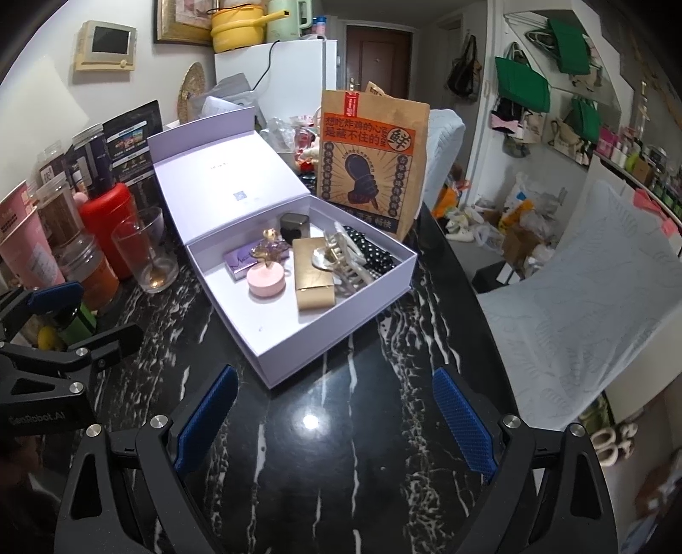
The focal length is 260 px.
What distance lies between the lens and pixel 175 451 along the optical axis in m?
0.057

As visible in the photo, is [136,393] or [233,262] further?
[233,262]

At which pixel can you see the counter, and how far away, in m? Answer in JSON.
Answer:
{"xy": [332, 468], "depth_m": 0.191}

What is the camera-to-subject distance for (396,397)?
0.241 meters

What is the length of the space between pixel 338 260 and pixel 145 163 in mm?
414

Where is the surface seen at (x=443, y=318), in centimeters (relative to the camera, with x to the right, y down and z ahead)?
(13.5, 3.5, 31.1)

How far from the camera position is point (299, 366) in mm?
259

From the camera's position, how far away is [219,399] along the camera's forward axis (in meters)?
0.090

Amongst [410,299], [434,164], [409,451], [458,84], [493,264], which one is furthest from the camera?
[458,84]

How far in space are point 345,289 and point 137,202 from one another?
0.428 m

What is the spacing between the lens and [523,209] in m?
1.512

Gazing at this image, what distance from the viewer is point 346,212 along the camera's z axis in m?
0.378

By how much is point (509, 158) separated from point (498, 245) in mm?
727

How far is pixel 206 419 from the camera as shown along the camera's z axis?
0.077 metres

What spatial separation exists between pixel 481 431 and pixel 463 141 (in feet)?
7.796

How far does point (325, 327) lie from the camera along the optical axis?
251mm

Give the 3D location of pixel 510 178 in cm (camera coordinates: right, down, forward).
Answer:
(141.1, -91.4, 164.3)

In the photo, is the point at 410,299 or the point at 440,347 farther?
the point at 410,299
